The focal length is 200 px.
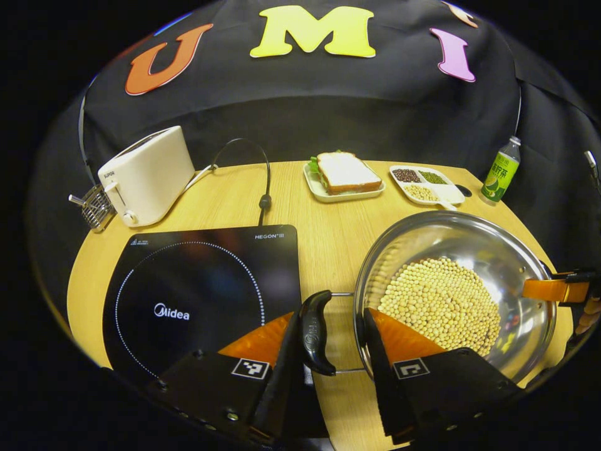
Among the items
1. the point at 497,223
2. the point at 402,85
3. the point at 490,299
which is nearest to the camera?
the point at 490,299

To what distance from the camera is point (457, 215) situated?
18.5 cm

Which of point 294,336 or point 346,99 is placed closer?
point 294,336

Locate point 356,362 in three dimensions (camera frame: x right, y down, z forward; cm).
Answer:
(4.6, 14.9, 14.4)

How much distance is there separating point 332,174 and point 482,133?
584 millimetres

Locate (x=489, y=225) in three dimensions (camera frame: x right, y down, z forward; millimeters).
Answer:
(231, -2, 166)

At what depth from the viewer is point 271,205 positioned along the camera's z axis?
1.118ft

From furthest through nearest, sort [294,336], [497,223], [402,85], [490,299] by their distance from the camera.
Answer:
[402,85] → [497,223] → [490,299] → [294,336]

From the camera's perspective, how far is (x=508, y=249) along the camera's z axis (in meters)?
0.148

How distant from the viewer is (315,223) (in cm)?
30.0

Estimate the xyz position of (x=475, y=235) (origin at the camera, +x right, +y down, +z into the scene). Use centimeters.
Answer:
(21.6, 1.3, 17.9)

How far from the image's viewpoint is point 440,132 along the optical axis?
44.2 cm

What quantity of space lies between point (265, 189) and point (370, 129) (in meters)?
0.372

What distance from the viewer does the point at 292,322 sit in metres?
0.117

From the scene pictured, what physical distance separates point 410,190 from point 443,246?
0.611 ft

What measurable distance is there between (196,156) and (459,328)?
2.394ft

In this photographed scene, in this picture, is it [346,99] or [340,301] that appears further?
[346,99]

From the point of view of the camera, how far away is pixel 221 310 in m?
0.159

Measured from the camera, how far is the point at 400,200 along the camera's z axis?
0.344 m

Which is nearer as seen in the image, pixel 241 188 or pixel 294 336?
pixel 294 336

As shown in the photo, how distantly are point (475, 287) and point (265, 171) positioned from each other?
1.554 ft

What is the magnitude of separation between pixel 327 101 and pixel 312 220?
16.05 inches

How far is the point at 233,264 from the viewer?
200 mm
